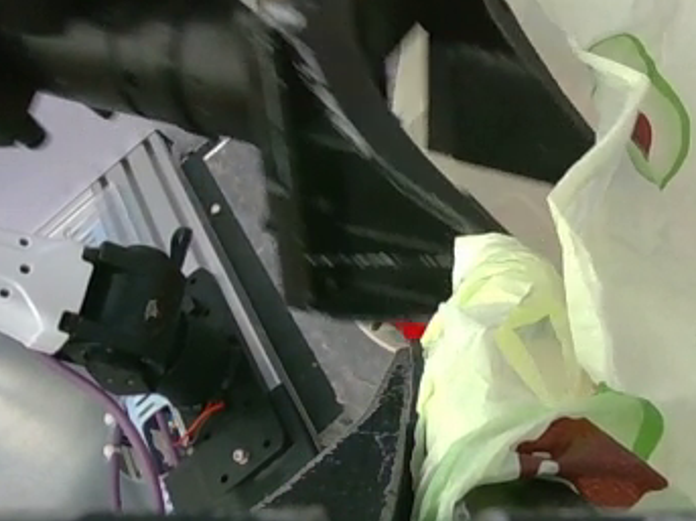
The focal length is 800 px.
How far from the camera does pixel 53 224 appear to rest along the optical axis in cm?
85.8

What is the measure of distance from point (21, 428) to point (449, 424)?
708 mm

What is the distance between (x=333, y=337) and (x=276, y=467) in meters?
0.102

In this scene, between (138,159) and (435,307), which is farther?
(138,159)

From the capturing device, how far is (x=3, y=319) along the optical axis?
0.491 meters

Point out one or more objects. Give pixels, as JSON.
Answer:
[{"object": "bag", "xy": [508, 359]}]

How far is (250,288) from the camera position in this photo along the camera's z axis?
26.37 inches

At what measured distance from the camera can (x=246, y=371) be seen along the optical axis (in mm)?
611

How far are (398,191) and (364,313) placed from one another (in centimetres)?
4.7

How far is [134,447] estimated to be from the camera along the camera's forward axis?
0.647 m

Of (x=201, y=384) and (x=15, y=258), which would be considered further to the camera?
(x=201, y=384)

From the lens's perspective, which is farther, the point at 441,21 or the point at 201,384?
the point at 201,384

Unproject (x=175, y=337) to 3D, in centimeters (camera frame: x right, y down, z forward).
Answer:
(-11.6, 5.3, 55.9)

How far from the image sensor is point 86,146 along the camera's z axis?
834 mm

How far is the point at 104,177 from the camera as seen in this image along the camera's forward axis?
851 mm

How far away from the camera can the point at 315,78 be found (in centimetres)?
19.4

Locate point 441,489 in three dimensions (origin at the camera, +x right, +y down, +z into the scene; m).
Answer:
(0.010, 0.025, 0.084)

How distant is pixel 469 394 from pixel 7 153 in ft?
2.573
